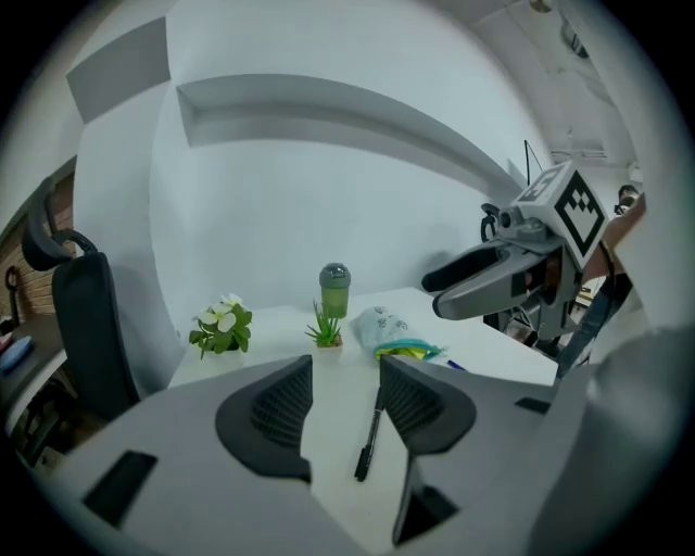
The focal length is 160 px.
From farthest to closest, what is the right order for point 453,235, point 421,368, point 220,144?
point 453,235
point 220,144
point 421,368

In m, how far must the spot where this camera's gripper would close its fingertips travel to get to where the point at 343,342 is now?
0.275

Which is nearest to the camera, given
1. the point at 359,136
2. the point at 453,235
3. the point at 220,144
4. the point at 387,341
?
the point at 387,341

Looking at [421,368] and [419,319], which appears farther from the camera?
[419,319]

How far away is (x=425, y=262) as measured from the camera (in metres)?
0.812

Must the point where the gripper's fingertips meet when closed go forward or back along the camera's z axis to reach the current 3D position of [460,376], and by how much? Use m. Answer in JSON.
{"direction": "back", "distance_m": 0.055}

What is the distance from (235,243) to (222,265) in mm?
90

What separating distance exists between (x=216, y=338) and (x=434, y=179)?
39.06 inches

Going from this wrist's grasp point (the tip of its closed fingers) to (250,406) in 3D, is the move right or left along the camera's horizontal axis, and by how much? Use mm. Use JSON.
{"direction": "left", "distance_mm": 41}

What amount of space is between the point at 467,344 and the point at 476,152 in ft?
3.145

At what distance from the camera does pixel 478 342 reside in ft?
1.100

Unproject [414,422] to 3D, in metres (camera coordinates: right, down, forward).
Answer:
(0.031, 0.068, 0.058)

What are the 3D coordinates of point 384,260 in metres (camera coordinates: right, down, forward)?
(0.168, -0.075, 0.717)

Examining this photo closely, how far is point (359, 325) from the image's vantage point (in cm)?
39.1

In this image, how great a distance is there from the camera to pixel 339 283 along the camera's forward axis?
1.379 feet

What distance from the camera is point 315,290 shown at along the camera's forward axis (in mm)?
636

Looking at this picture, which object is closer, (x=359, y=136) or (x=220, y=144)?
(x=220, y=144)

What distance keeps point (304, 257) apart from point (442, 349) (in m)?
0.513

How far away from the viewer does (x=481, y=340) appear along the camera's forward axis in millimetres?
341

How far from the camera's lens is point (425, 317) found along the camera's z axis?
0.469 meters

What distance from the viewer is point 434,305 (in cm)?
13.2

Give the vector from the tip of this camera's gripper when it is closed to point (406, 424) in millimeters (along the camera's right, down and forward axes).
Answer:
(22, 21, -47)

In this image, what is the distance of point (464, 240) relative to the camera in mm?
895

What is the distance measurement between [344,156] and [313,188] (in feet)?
0.574

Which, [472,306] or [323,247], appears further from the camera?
[323,247]

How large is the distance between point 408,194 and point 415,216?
10.6 centimetres

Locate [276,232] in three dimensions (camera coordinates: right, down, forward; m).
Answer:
(-0.243, -0.151, 0.527)
